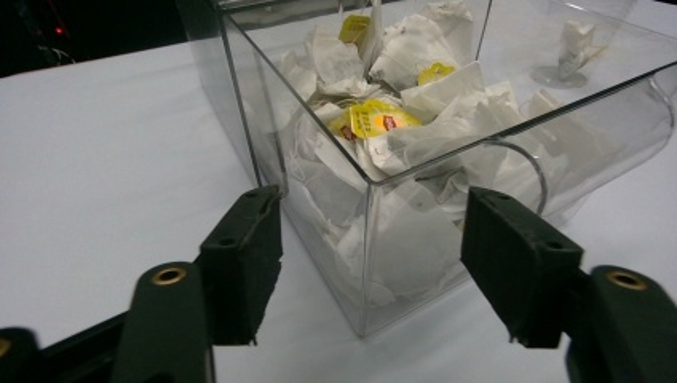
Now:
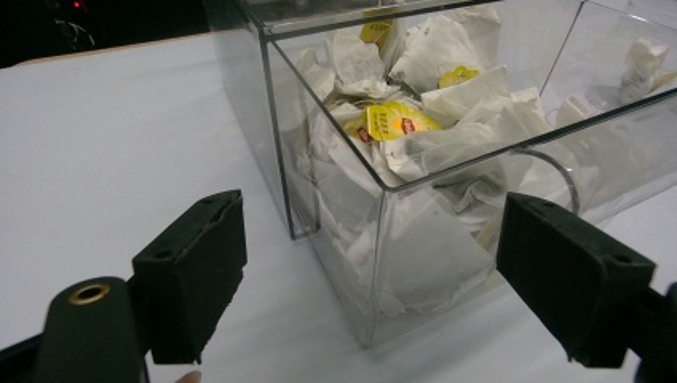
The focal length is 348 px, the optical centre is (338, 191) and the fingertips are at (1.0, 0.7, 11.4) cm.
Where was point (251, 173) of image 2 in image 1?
[231, 163]
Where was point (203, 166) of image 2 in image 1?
[185, 157]
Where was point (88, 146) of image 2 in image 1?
[76, 140]
